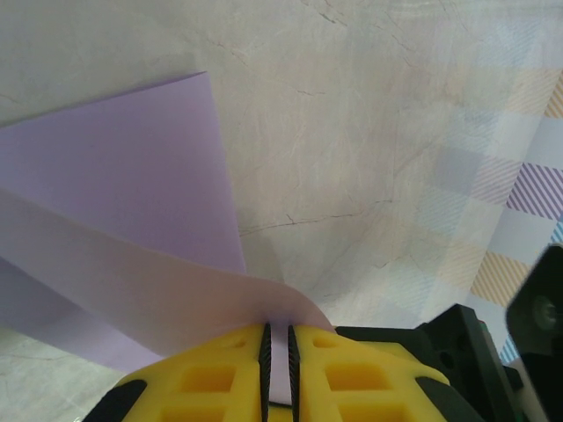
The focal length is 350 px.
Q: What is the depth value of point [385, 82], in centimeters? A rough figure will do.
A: 17 cm
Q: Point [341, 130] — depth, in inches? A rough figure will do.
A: 6 in
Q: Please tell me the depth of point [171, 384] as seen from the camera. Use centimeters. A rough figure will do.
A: 6 cm
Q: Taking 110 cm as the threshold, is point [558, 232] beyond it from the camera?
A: nope
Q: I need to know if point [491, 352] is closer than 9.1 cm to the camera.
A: nope
